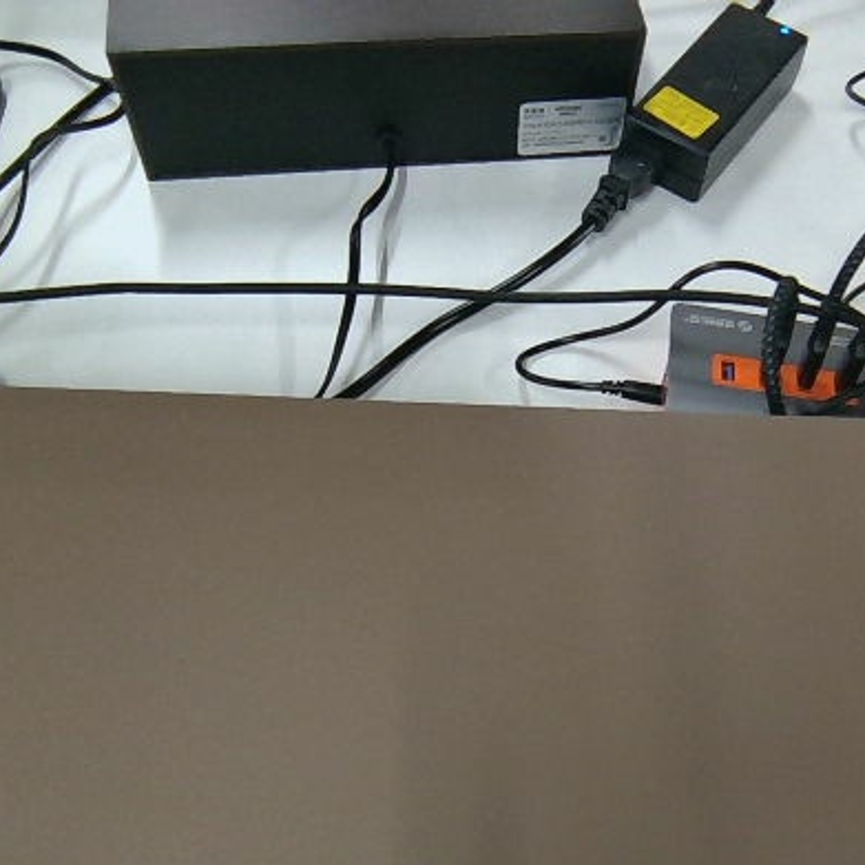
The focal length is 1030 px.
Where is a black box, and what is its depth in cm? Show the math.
Position in the image: (235, 87)
Edges: (122, 89), (633, 89)
Span in pixels = 633 - 122 = 511 px
Actual span ~ 22.1 cm
Depth = focal length * actual span / span in pixels = 1030 * 22.1 / 511 = 44.5 cm
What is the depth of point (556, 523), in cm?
32.7
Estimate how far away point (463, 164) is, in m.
0.49
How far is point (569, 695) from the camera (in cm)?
30.0
